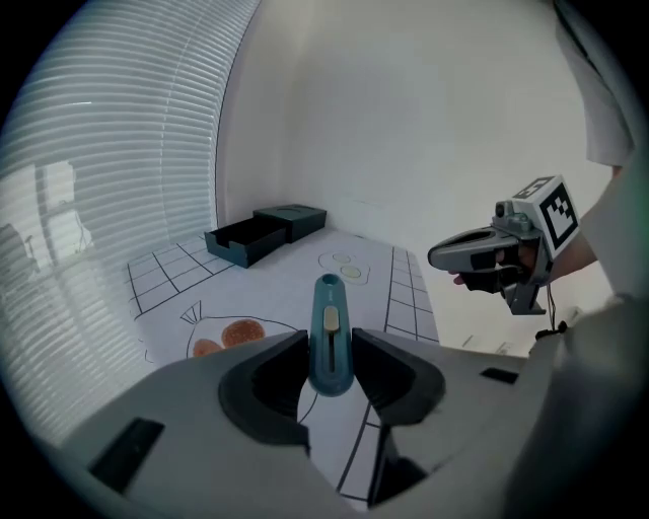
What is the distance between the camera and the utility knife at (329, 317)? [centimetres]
10.6 centimetres

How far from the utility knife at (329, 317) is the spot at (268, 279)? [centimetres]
18.9 centimetres

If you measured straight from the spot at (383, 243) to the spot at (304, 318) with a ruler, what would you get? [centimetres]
43.1 centimetres

